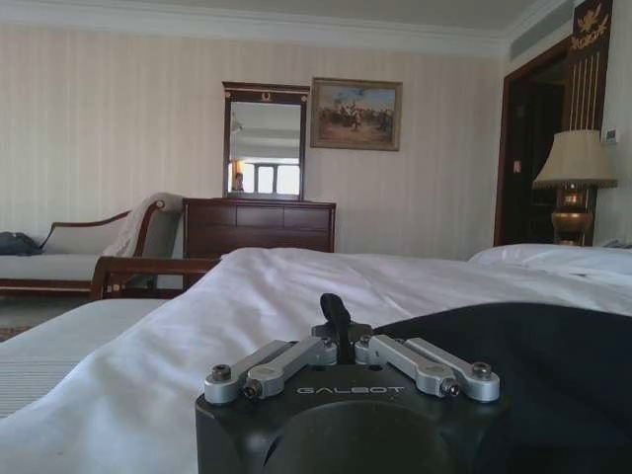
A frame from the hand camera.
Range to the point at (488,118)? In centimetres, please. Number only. 360.2
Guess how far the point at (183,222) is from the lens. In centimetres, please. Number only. 299.0
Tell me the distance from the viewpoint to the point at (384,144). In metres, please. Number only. 3.526
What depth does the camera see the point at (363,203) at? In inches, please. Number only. 139.8
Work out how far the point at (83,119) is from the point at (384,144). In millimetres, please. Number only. 2621
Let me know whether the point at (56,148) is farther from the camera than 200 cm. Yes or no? yes
